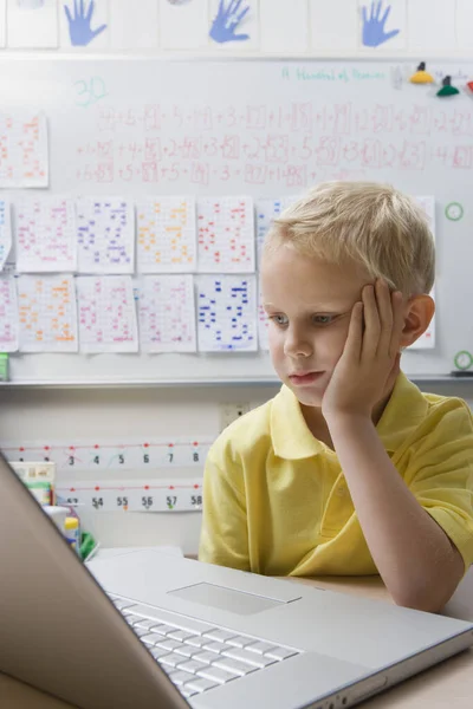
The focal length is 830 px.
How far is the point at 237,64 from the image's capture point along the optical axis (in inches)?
92.8

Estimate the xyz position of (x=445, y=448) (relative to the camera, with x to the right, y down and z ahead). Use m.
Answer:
(0.24, 0.11, 0.97)

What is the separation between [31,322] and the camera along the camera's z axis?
7.64ft

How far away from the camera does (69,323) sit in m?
2.33

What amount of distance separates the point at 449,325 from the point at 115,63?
3.99ft

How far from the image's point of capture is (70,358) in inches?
91.7

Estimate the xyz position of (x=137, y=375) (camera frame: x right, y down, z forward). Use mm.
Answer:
(-280, 59, 2340)

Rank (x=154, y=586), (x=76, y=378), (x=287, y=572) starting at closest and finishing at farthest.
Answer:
(x=154, y=586)
(x=287, y=572)
(x=76, y=378)

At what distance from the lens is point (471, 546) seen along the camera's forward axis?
83cm

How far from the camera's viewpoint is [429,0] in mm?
2416

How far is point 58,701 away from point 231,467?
1.82ft

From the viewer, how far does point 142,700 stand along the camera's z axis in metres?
0.41

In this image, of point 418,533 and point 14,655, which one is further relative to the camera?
point 418,533

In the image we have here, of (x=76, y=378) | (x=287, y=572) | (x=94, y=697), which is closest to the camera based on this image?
(x=94, y=697)

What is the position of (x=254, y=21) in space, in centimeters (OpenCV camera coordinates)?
(5, -95, 236)

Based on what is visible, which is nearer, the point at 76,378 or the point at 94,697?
the point at 94,697

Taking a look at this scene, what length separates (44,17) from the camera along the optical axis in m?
2.32

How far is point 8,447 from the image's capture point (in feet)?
7.46

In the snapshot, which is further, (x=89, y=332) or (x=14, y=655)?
(x=89, y=332)

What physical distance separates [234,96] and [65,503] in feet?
4.11

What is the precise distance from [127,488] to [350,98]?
1292 millimetres

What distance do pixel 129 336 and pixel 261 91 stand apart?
80cm

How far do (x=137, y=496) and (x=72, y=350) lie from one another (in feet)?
1.50
